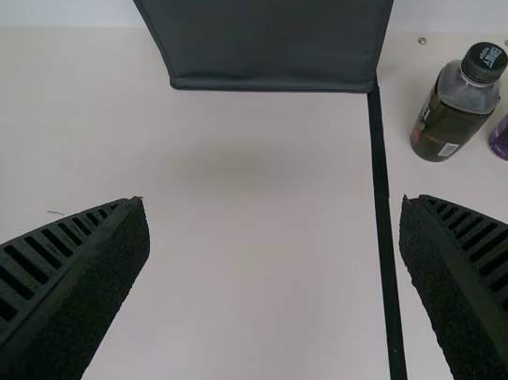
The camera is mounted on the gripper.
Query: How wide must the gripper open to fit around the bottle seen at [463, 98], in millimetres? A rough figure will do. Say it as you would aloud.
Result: sixty-six millimetres
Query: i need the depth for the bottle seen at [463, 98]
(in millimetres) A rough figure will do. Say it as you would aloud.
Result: three hundred eighty-two millimetres
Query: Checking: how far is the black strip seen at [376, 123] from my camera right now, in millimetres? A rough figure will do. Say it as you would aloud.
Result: five hundred twenty-one millimetres
